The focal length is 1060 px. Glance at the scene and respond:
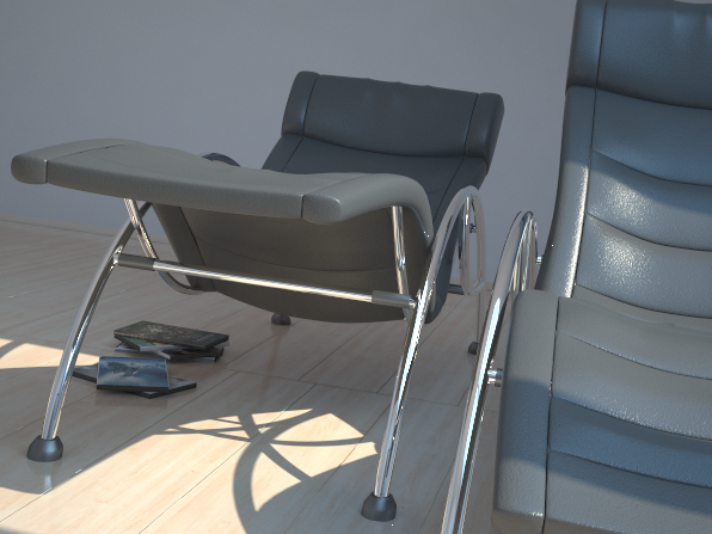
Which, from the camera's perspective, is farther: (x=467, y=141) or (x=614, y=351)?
(x=467, y=141)

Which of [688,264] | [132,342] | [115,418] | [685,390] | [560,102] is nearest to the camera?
[685,390]

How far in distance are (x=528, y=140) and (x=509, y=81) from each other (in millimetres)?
310

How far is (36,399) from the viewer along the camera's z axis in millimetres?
2836

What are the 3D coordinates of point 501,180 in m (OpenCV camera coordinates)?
(0.74, -0.44, 5.35)

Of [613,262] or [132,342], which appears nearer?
[613,262]

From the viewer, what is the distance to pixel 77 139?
5866 millimetres

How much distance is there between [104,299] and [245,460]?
6.05 feet

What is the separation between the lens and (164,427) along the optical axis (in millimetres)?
2710

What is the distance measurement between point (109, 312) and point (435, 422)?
1517 mm

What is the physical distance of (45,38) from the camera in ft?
19.2

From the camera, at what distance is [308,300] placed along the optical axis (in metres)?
2.85

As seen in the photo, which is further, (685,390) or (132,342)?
(132,342)

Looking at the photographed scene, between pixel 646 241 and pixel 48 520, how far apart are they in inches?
60.0

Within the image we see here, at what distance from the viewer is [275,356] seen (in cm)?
355

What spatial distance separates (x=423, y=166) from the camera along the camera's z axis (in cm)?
349

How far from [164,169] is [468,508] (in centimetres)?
99

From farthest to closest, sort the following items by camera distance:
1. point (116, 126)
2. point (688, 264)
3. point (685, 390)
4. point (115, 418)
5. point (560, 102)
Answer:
point (116, 126) → point (560, 102) → point (115, 418) → point (688, 264) → point (685, 390)

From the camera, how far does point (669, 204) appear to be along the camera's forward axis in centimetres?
266

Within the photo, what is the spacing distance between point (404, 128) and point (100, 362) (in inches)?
49.2

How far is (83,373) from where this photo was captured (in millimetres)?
3072

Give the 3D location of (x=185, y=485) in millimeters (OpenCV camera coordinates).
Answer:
(-364, 470, 2327)

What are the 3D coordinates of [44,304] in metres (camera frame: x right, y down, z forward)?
(-1.13, 0.13, 3.99)
